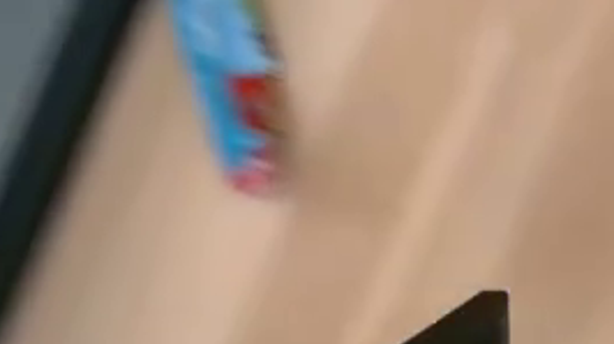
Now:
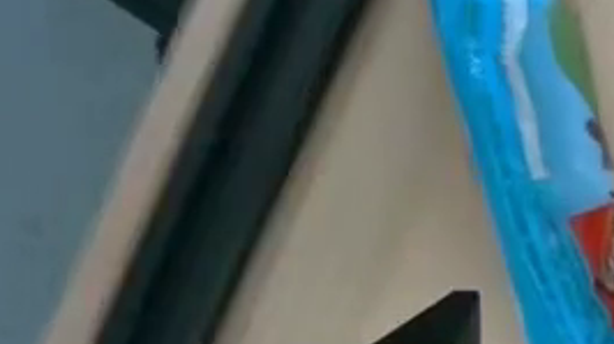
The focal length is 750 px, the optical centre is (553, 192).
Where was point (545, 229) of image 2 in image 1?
[215, 84]
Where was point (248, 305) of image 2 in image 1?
[89, 145]
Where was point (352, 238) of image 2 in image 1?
[143, 107]
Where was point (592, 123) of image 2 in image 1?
[250, 34]
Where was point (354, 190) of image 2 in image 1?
[145, 80]
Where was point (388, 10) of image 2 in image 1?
out of view
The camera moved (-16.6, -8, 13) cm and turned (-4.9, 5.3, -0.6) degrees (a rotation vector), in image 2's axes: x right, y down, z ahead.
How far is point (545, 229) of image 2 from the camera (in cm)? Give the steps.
Match in image 1: (215, 84)
Lens distortion: small
With the camera's turn undone = (215, 84) rotated by (4.9, -5.3, 0.6) degrees = (123, 6)
Parallax in x = 123 - 545 = -422 px
Pixels from centre = 123 - 553 = -430 px
Depth = (focal length * move right - pixels from centre * move ahead) / parallax = (750 * (-16.6) - (-430) * 13) / (-422) = (-12450 - (-5590)) / (-422) = -6860 / (-422) = 16.3 cm
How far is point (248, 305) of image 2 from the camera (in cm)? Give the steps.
Match in image 1: (89, 145)
Lens distortion: small
With the camera's turn undone = (89, 145) rotated by (4.9, -5.3, 0.6) degrees = (-17, 69)
Parallax in x = -17 - 248 = -265 px
Pixels from centre = -17 - 553 = -570 px
Depth = (focal length * move right - pixels from centre * move ahead) / parallax = (750 * (-16.6) - (-570) * 13) / (-265) = (-12450 - (-7410)) / (-265) = -5040 / (-265) = 19.0 cm
